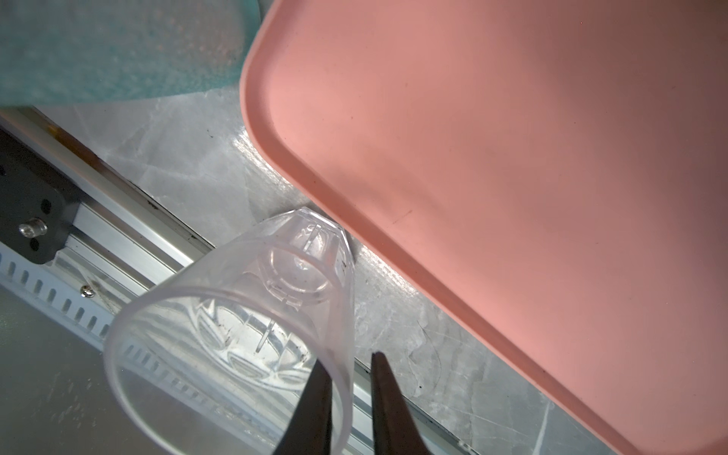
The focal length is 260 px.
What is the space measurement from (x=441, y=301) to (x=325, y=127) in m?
0.115

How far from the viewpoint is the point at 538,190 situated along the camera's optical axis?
13.4 cm

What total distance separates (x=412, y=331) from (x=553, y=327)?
0.088m

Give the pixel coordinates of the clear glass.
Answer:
[220, 315]

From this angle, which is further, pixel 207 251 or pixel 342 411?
pixel 207 251

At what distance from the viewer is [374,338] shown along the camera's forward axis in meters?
0.184

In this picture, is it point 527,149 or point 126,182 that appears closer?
point 527,149

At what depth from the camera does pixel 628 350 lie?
0.532 ft

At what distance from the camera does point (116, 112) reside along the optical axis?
0.478 ft

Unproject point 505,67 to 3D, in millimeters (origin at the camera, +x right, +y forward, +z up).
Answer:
(69, 117, 66)

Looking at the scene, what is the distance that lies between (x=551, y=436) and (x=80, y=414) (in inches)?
16.81

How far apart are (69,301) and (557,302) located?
352 millimetres

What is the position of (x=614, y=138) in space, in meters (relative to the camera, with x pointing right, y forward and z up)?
(0.124, 0.122, 0.037)

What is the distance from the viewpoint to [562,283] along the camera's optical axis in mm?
151

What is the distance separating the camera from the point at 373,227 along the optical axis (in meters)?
0.150

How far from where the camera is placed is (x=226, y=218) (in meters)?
0.162

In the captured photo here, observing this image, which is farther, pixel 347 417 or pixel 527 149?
pixel 527 149

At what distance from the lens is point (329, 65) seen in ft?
0.406
